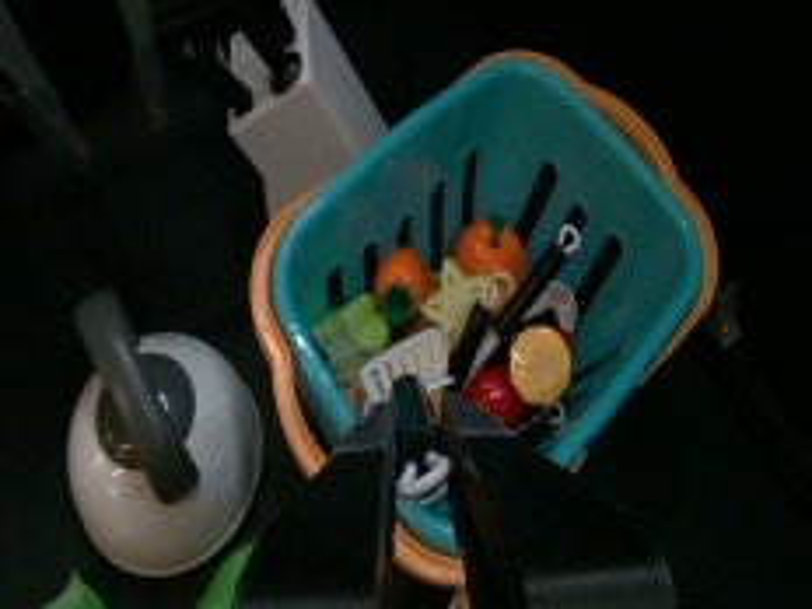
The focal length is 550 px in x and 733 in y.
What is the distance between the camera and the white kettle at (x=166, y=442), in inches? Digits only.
11.3
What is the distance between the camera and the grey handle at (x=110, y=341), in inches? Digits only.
10.9
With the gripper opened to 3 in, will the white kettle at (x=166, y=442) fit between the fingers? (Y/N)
N
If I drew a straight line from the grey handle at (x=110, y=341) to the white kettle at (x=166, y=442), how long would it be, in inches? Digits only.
1.9
